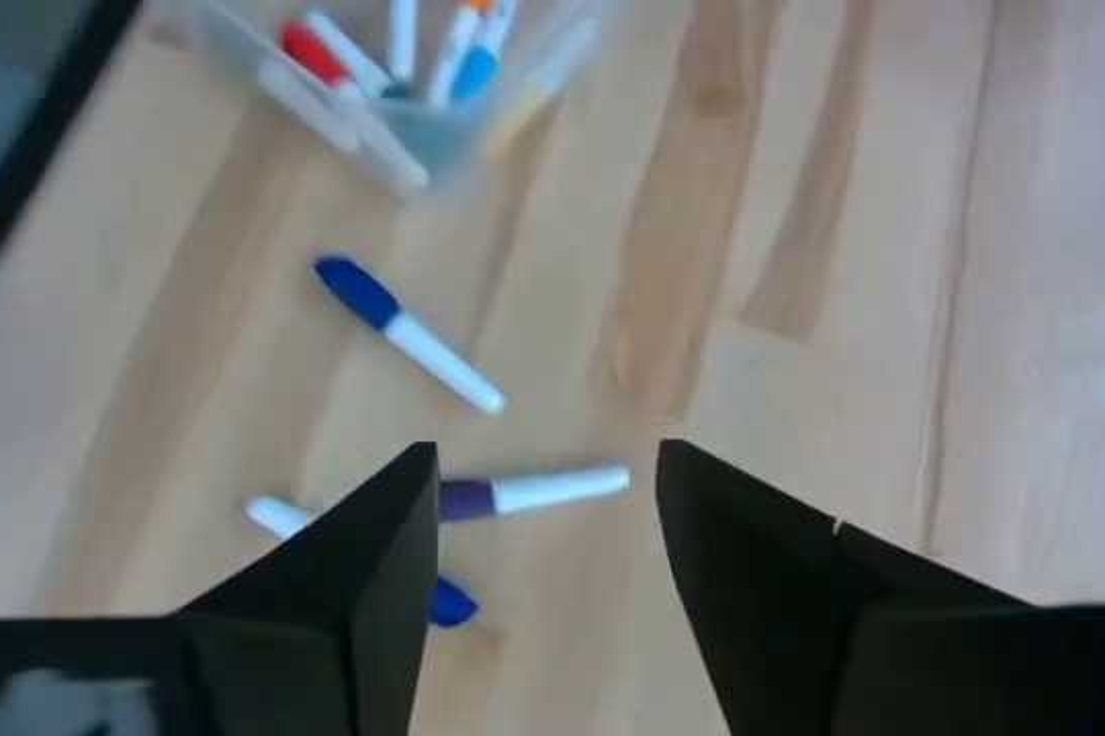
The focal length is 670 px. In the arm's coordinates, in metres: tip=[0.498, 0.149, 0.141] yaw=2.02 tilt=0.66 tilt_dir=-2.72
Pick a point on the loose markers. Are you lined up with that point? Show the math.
Loose markers: at (410, 336)
Spot straight below the gripper: (519, 530)
Error right in the image ≈ -0.042 m
Error up in the image ≈ 0.070 m
Image right, in the arm's axes = (cos(yaw), sin(yaw)) = (cos(2.02), sin(2.02)) = (-0.434, 0.901)
Image up, in the arm's axes = (-sin(yaw), cos(yaw)) = (-0.901, -0.434)
Move = error right × image right + error up × image up = -0.042 × (-0.434, 0.901) + 0.070 × (-0.901, -0.434) = (-0.045, -0.068) m
New position = tip + move = (0.498, 0.149) + (-0.045, -0.068) = (0.453, 0.081) m
Length of the move = √((-0.045)² + (-0.068)²) = 0.082 m
Lined up (within 0.02 m)? 0.082 ≥ 0.02, so no
